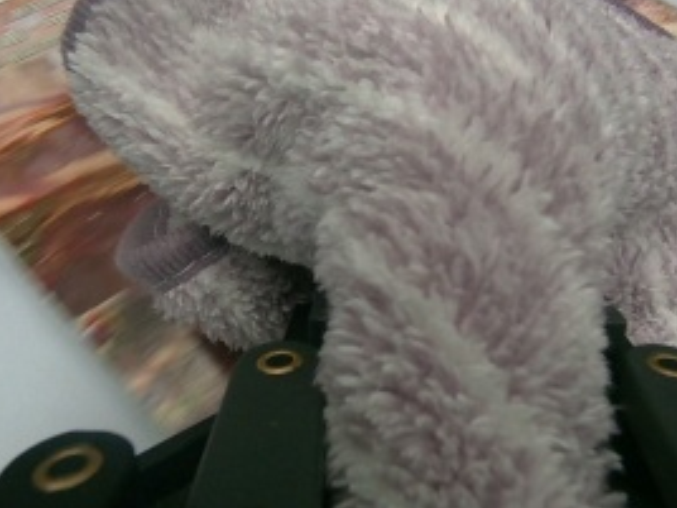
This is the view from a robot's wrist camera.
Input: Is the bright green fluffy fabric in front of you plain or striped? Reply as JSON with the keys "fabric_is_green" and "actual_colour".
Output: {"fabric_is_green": false, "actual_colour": "greyish purple"}
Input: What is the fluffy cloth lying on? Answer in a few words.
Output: a patterned brownish surface
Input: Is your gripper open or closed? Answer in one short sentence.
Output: My gripper is open, with its fingers apart.
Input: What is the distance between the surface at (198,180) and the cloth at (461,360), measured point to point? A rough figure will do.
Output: 2 in
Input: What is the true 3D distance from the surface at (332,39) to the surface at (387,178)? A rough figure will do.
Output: 1 in
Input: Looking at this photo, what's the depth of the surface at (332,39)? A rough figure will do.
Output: 3 in
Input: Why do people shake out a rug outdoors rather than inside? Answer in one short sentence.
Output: They do it outdoors so the dust doesn't settle back in the house.
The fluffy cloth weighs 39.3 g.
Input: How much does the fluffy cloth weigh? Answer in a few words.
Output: 39.3 g
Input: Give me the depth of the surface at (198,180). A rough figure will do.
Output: 3 in
